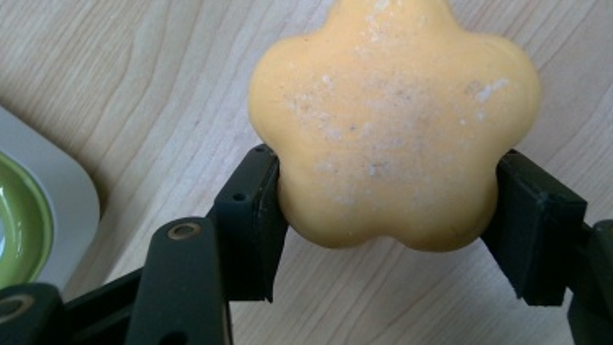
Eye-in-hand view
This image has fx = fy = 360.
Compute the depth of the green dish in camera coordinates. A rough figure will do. 10 cm.
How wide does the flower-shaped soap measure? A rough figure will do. 6 cm.
